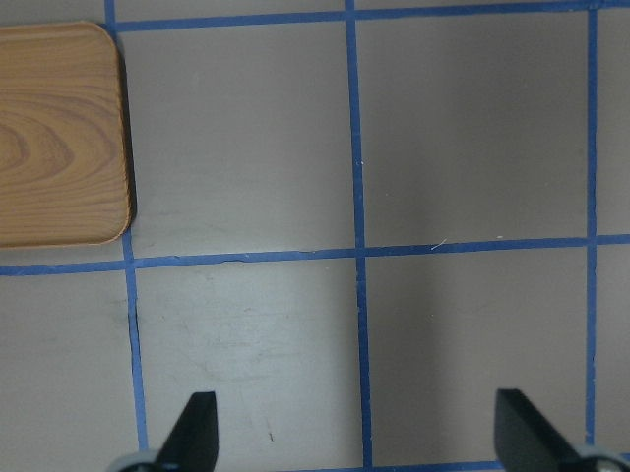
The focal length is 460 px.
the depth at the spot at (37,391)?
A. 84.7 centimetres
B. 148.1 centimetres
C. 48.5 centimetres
C
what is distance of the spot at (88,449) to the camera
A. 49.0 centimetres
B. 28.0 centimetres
A
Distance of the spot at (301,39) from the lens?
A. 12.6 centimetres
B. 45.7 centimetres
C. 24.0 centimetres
B
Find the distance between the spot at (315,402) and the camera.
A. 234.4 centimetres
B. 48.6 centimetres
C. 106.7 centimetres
B
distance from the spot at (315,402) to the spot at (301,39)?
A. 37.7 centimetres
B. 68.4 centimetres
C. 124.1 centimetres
A
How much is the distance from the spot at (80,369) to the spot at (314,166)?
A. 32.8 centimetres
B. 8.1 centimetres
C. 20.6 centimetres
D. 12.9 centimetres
A
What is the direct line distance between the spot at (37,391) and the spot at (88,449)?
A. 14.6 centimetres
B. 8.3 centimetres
B
